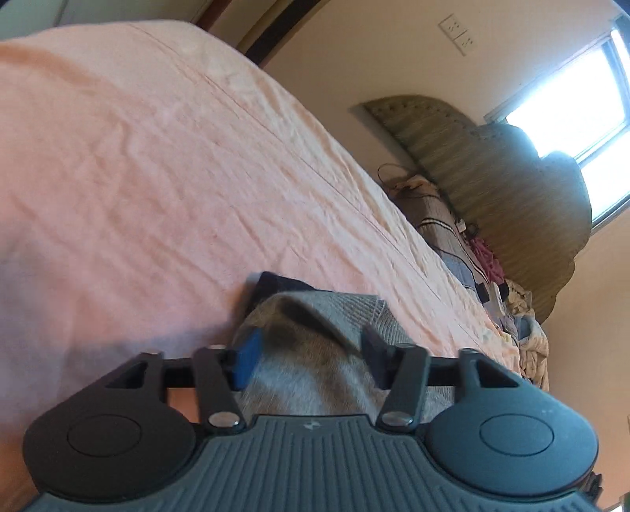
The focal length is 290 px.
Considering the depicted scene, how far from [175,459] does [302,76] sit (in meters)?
1.209

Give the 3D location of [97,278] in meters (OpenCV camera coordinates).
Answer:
(-0.104, 0.008, 0.115)

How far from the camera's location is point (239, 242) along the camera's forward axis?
19.9 cm

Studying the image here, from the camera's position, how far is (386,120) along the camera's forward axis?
1.066 m

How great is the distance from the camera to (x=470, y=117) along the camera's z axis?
3.324ft

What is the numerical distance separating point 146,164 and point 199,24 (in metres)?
1.175

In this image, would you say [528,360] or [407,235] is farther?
[528,360]

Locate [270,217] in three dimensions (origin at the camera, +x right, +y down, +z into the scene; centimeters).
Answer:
(-3.4, -3.6, 23.6)

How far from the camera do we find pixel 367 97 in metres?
1.022

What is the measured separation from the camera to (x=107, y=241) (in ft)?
0.414

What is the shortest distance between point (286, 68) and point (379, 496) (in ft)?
4.012

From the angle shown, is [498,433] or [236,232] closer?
[498,433]

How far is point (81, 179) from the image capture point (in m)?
0.125

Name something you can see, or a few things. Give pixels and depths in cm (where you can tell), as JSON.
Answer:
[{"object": "grey knitted garment", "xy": [315, 354]}, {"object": "dark navy cloth", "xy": [276, 284], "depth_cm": 19.2}, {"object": "peach-pink bed sheet", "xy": [157, 157], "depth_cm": 17.5}]

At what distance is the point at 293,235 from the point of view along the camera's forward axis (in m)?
0.248

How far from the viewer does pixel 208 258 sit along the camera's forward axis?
0.567 ft

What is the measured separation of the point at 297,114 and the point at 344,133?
0.824 metres

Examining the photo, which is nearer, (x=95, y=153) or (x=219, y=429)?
(x=219, y=429)
